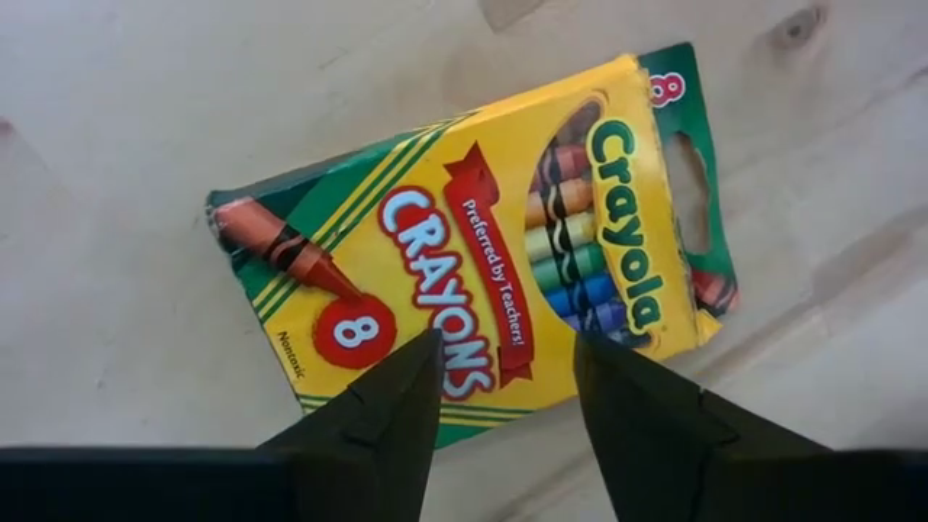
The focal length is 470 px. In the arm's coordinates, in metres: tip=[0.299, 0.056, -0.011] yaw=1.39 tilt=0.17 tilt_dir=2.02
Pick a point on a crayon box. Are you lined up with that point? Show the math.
Crayon box: at (479, 248)
Where the gripper would land: (511, 347)
Error right in the image: about -0.007 m
Error up in the image: about 0.024 m
Image right, in the arm's axes = (cos(yaw), sin(yaw)) = (cos(1.39), sin(1.39)) = (0.180, 0.984)
Image up, in the arm's axes = (-sin(yaw), cos(yaw)) = (-0.984, 0.180)
Move = error right * image right + error up * image up = -0.007 * (0.180, 0.984) + 0.024 * (-0.984, 0.180) = (-0.025, -0.003) m
Target = tip + move = (0.299, 0.056) + (-0.025, -0.003) = (0.274, 0.053) m
Distance to move = sqrt((-0.025)^2 + (-0.003)^2) = 0.025 m
Lined up (within 0.02 m)? 0.025 >= 0.02, so no
